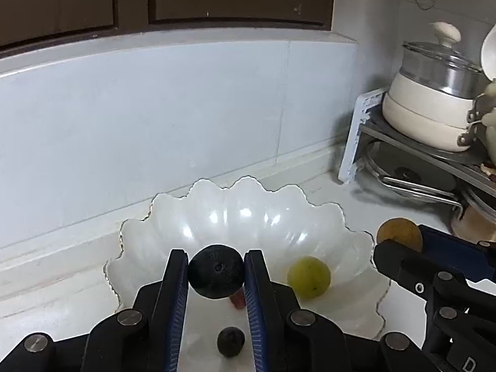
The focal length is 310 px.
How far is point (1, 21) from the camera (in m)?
0.242
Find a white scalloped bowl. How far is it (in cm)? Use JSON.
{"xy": [167, 220], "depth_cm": 37.1}
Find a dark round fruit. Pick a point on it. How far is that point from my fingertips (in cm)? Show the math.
Where the fingertips would meet: at (215, 260), depth ≈ 13.1 cm
Dark round fruit: at (217, 271), depth ≈ 11.5 cm
Ahead = object depth − fingertip depth = 11.5 − 13.1 = -1.6 cm
Right of the fingertips ≈ 0.1 cm
Down from the fingertips ≈ 0.0 cm
Total distance = √(ahead² + right² + down²) = √((-1.6)² + 0.1² + 0.0²) = 1.6 cm
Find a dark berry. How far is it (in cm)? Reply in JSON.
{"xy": [231, 341], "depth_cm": 26.0}
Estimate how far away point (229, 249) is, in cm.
12.2
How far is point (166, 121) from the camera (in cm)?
34.9
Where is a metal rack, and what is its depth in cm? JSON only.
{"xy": [468, 158], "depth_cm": 36.6}
